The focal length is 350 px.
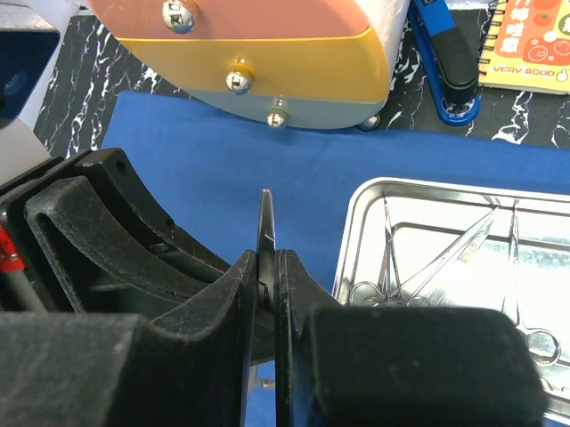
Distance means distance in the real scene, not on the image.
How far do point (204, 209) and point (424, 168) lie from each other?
0.26 meters

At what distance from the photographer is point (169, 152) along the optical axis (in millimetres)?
470

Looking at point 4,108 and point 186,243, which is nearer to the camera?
point 4,108

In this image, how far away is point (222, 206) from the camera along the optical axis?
42.3 cm

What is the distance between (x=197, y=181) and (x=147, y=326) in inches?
16.80

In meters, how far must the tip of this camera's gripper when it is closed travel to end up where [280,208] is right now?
0.24

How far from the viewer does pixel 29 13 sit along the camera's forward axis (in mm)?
109

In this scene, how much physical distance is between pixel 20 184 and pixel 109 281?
4.6 centimetres

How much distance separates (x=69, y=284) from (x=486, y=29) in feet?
1.33

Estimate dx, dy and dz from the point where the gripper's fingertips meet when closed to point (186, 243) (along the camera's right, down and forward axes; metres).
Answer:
(-0.036, -0.005, 0.006)

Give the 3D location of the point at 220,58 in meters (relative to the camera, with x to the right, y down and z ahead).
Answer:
(-0.051, -0.124, 0.273)

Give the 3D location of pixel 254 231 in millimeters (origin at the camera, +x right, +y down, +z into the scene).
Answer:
(-36, 17, 401)

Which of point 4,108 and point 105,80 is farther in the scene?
point 105,80

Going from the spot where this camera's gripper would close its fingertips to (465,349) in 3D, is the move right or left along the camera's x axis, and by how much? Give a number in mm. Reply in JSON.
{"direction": "right", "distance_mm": 24}

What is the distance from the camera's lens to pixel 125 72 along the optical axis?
1.786 ft

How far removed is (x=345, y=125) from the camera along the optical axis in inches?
13.48

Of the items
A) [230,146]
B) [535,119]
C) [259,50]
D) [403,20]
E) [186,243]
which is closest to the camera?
[186,243]

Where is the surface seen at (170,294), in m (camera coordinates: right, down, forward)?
(-0.043, 0.029, 0.132)

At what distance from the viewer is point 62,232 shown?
0.11 metres

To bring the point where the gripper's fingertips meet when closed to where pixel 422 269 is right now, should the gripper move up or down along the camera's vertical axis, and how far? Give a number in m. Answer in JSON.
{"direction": "down", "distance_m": 0.032}

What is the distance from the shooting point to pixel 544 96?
0.31m

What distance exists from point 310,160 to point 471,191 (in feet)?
0.55

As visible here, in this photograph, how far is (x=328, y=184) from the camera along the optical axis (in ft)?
1.23

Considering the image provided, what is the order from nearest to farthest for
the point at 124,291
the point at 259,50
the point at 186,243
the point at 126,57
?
1. the point at 124,291
2. the point at 186,243
3. the point at 259,50
4. the point at 126,57

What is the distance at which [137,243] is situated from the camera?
13.2 centimetres

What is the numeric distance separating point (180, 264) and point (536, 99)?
1.133ft

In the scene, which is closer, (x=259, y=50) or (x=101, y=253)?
(x=101, y=253)
